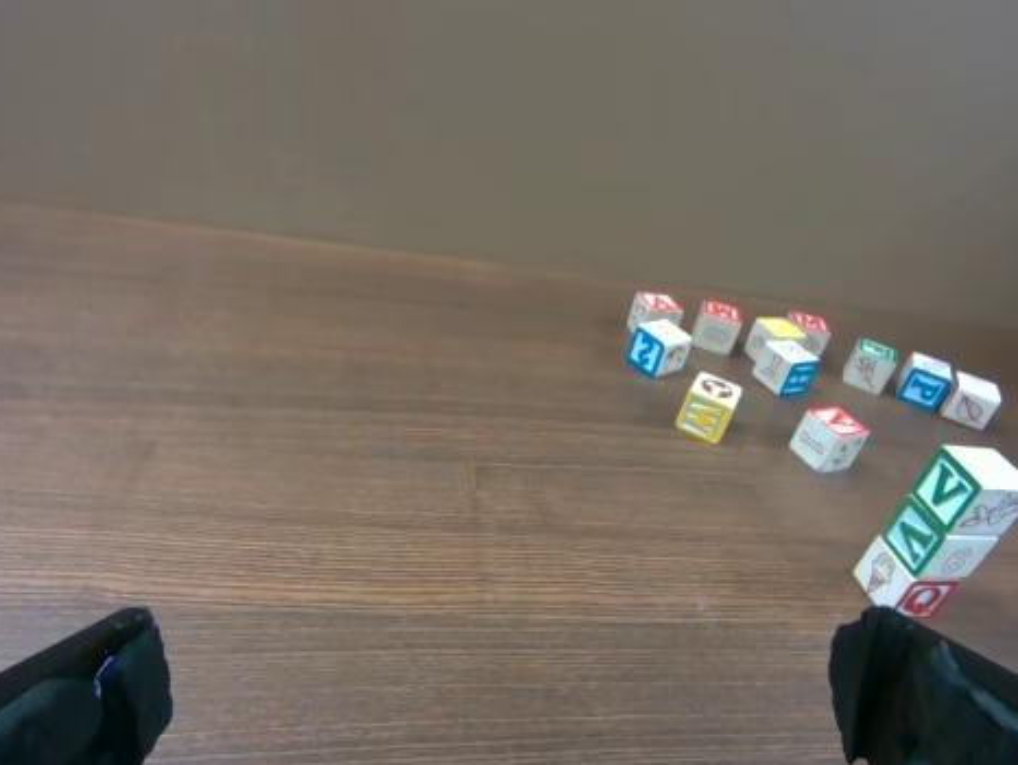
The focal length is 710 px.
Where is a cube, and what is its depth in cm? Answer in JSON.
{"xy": [713, 401], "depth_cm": 44.4}
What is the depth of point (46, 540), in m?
0.297
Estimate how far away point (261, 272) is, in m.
0.532
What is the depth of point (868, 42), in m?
0.564
